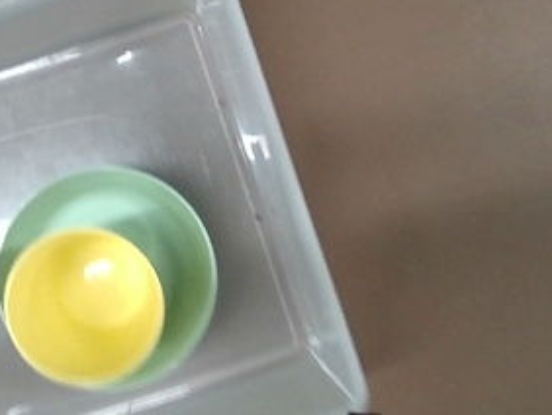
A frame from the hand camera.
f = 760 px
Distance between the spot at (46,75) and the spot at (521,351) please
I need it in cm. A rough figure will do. ~33 cm
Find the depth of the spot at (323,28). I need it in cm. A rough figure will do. ~46 cm
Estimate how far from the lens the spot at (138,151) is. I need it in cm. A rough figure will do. ~45 cm
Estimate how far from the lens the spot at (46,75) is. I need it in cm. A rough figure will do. ~44 cm
